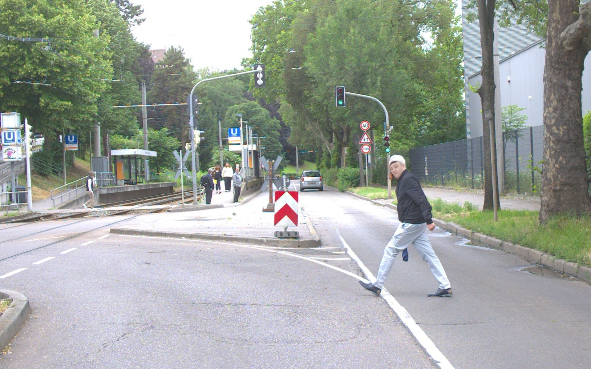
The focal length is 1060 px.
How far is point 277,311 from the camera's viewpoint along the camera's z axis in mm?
11496

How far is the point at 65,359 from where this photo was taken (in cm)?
839

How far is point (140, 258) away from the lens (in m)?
18.5

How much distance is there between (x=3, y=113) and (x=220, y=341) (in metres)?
52.1

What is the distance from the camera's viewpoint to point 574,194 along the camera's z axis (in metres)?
19.1

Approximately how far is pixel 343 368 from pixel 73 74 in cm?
5146

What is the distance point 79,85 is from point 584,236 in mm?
44268

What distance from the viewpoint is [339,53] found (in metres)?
67.4

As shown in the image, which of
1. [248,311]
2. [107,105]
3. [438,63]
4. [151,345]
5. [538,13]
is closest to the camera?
[151,345]

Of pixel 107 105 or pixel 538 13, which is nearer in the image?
pixel 538 13

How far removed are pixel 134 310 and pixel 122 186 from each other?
55.1 m

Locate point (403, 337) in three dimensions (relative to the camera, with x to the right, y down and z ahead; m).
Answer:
(1.01, 1.41, 9.82)

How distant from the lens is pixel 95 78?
60.1 m

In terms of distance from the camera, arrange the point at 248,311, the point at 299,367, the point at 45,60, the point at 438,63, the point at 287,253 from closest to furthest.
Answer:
the point at 299,367 → the point at 248,311 → the point at 287,253 → the point at 45,60 → the point at 438,63

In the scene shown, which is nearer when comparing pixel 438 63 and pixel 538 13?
pixel 538 13

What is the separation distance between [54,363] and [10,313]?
2.44 m

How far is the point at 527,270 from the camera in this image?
672 inches

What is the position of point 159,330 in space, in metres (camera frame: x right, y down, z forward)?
(-1.30, 1.39, 10.10)

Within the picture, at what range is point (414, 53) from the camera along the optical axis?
7338 cm

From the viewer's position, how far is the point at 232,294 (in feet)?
42.6

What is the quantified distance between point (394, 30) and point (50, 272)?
174 ft

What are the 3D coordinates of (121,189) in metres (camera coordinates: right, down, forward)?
(-10.79, 0.29, 65.46)

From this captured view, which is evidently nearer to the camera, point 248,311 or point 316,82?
point 248,311
